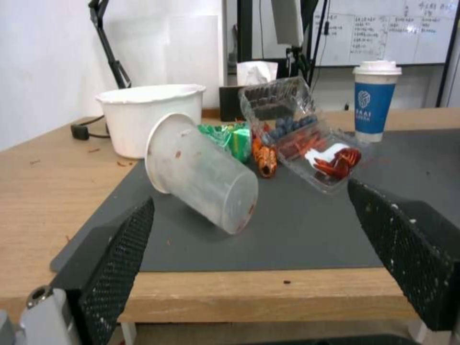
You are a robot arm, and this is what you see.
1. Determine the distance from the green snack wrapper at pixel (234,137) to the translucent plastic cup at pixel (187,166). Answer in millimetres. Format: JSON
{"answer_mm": 156}
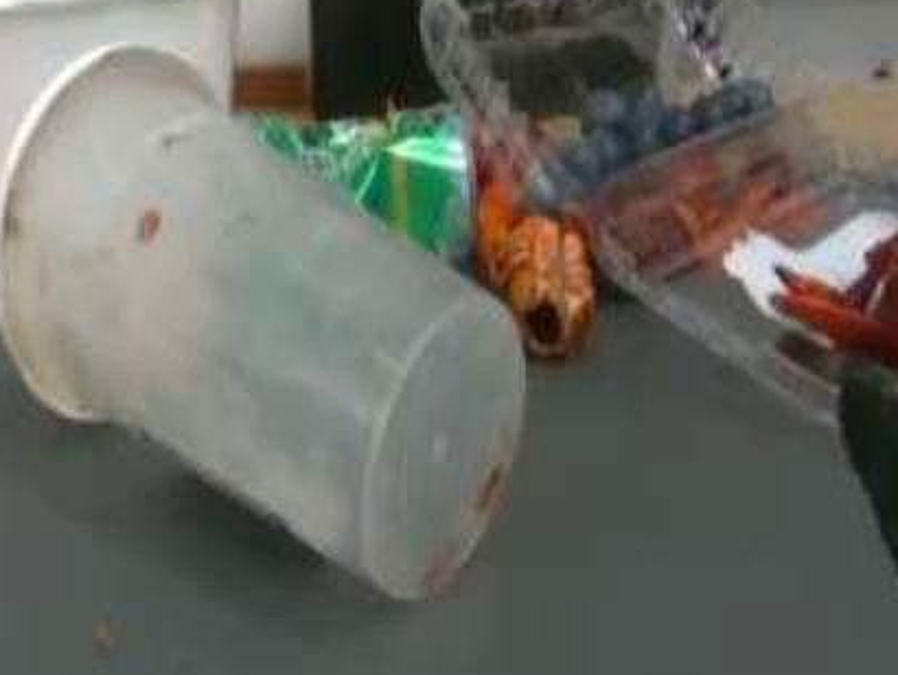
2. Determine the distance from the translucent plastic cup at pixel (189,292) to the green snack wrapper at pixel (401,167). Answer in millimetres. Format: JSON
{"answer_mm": 161}
